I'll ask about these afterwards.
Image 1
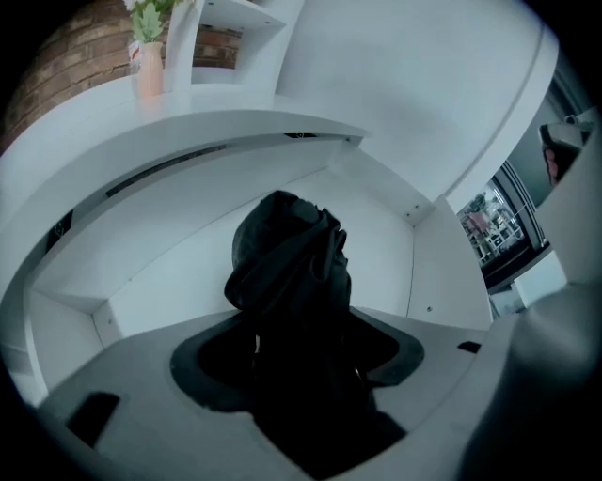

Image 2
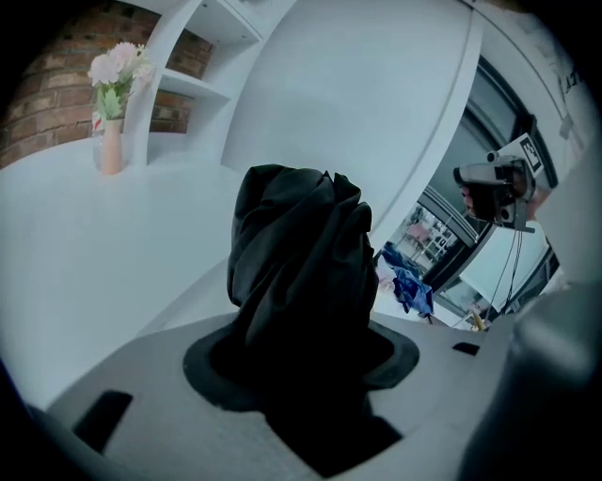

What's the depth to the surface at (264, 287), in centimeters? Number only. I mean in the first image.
8.1
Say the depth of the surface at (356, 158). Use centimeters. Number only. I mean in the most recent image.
60.2
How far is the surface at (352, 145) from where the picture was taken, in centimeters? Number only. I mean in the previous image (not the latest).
32.4
